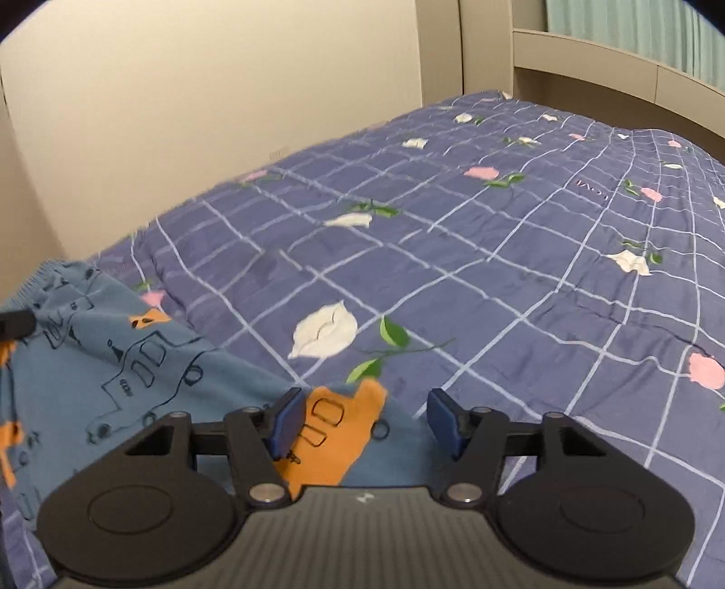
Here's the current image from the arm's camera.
camera to the quilt located at x=498, y=253 distance pls 10.8 inches.
What is the Euclidean distance between pixel x=259, y=220 and pixel x=559, y=332? 12.5 inches.
Camera-to-pixel x=512, y=166 range? 16.2 inches.
the depth at pixel x=502, y=437? 3.0 inches.
What's the spatial distance between pixel x=502, y=437 and the quilt located at x=498, y=253? 9.1 inches.
In this picture, how far from the camera is pixel x=559, y=332? 8.1 inches.
